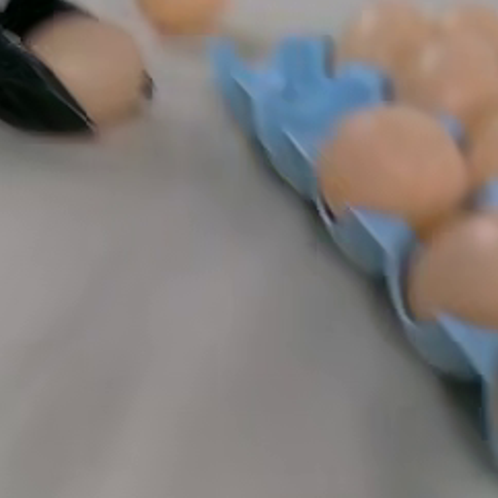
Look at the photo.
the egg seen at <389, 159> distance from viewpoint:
23.5 centimeters
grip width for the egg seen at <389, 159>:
4.4 centimeters
